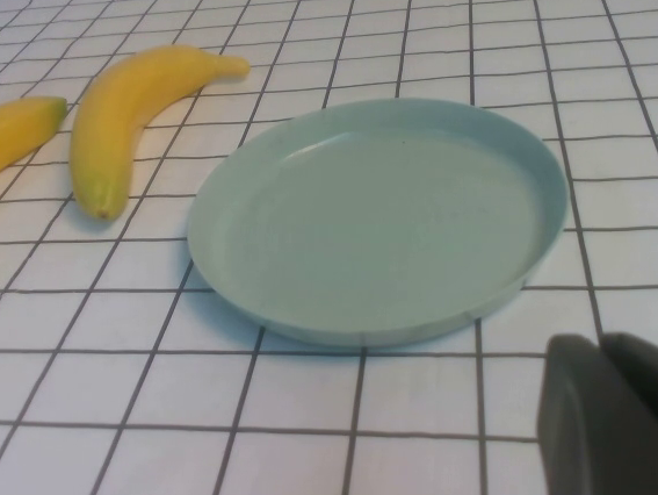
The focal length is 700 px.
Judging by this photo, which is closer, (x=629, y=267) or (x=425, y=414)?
(x=425, y=414)

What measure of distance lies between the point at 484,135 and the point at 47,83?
0.36 metres

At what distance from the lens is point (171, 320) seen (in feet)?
1.10

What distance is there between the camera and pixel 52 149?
0.48 metres

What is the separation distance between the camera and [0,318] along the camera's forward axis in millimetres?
356

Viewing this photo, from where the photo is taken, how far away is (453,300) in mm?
318

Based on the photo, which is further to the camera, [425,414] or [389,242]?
[389,242]

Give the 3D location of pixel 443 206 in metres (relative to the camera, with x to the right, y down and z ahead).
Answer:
(0.061, -0.022, 0.371)

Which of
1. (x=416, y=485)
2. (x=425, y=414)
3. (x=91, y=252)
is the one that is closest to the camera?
(x=416, y=485)

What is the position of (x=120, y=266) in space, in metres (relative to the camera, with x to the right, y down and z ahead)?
(-0.111, 0.010, 0.375)

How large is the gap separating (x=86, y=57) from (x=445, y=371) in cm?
45.4

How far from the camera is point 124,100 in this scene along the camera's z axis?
1.446 ft

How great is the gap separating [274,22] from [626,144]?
1.068 ft

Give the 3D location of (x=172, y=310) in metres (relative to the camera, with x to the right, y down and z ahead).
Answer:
(-0.076, 0.031, 0.342)

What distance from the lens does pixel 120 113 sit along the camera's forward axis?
1.418ft

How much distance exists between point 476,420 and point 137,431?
13.7cm

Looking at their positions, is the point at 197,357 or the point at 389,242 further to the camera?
the point at 389,242

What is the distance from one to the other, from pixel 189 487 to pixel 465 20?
42.1 cm

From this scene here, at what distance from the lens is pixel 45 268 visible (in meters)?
0.38

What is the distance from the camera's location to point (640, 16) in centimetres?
51.3

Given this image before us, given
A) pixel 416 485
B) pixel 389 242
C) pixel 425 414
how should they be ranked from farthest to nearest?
1. pixel 389 242
2. pixel 425 414
3. pixel 416 485

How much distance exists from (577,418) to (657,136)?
357 millimetres

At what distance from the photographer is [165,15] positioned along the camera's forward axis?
65.4 cm
